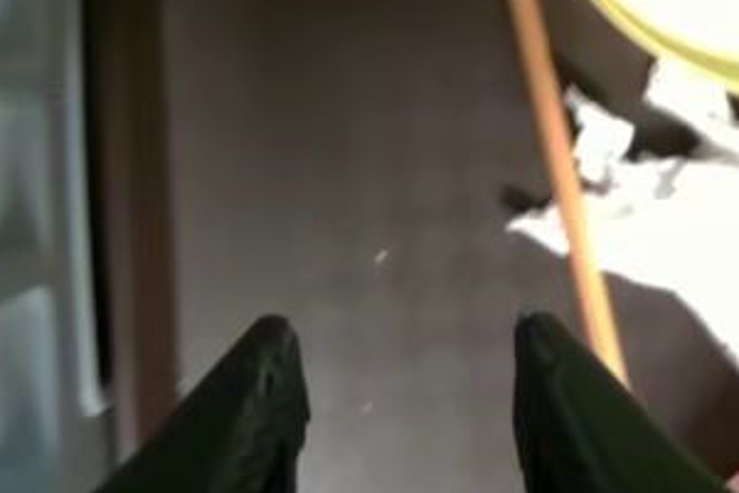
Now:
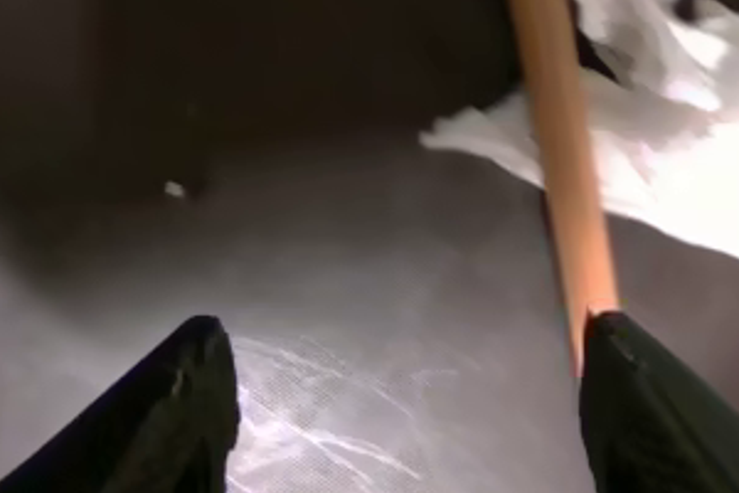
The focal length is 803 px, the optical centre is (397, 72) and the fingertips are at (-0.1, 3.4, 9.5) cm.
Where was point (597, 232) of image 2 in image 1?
[597, 281]
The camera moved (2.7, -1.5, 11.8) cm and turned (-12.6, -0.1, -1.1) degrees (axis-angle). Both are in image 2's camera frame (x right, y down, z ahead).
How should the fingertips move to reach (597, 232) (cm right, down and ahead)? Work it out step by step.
Match in image 1: (597, 281)
Lens distortion: small
Corrected for the turn = (597, 281) rotated by (12.6, 0.1, 1.1) degrees = (590, 104)
Shift in y = 104 - 232 = -128 px
Pixels from centre = 104 - 72 = 32 px
Depth = (focal length * move down - pixels from centre * move ahead) / shift = (803 * (-1.5) - 32 * 11.8) / (-128) = (-1204.5 - 377.6) / (-128) = -1582.1 / (-128) = 12.4 cm
Right of the camera = (x - centre x) * depth / focal length = (597 - 397) * 12.4 / 803 = 3.1 cm
Down from the camera = (y - centre y) * depth / focal length = (232 - 72) * 12.4 / 803 = 2.5 cm
Offset = (right, down, depth) - fingertips = (3.1, 2.5, 12.4) - (-0.1, 3.4, 9.5) = (3.2, -0.9, 2.9) cm
Between the fingers? no
